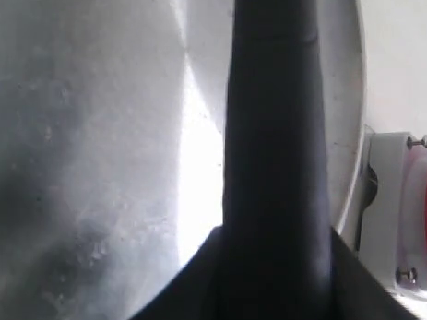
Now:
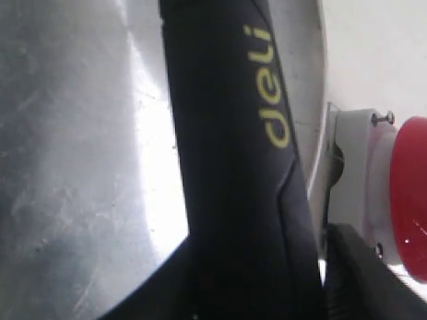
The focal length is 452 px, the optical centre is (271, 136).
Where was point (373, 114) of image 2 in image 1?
[409, 138]
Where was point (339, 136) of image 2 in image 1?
[374, 158]
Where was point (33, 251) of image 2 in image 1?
[92, 260]
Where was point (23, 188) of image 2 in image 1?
[87, 200]
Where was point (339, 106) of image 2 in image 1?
[374, 128]
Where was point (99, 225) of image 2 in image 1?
[150, 238]
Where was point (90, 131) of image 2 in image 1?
[147, 147]
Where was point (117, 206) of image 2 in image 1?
[168, 219]
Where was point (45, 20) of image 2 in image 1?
[114, 42]
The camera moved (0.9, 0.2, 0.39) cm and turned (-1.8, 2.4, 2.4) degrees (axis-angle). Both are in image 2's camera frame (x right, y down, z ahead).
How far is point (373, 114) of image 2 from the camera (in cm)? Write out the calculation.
Same point in image 1: (409, 138)
Lens distortion: small
Corrected for the turn = (409, 138) rotated by (1.8, -2.4, -2.4) degrees = (388, 119)
Parallax in x = 388 − 373 = 15 px
Pixels from centre = 388 − 271 = 117 px
Depth = (focal length × move right − pixels from centre × move ahead) ÷ parallax = (452 × 0.9 − 117 × 0.39) ÷ 15 = (406.8 − 45.63) ÷ 15 = 361.17 ÷ 15 = 24.1 cm
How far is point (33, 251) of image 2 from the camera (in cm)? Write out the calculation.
Same point in image 1: (92, 260)
Lens distortion: small
Corrected for the turn = (92, 260) rotated by (1.8, -2.4, -2.4) degrees = (76, 255)
Parallax in x = 76 − 33 = 43 px
Pixels from centre = 76 − 271 = -195 px
Depth = (focal length × move right − pixels from centre × move ahead) ÷ parallax = (452 × 0.9 − (-195) × 0.39) ÷ 43 = (406.8 − (-76.05)) ÷ 43 = 482.85 ÷ 43 = 11.2 cm
